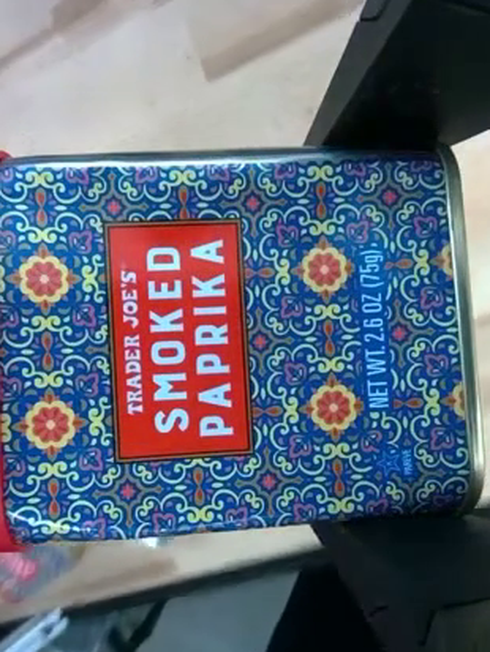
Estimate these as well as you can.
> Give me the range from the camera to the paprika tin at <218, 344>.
about 7.9 centimetres
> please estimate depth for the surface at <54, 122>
about 30.1 centimetres
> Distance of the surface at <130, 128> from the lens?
about 29.8 centimetres
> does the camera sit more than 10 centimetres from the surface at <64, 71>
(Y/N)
Y
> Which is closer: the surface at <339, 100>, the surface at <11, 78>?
the surface at <339, 100>
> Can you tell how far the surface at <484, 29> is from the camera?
about 7.0 centimetres
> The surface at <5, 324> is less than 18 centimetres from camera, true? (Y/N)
Y
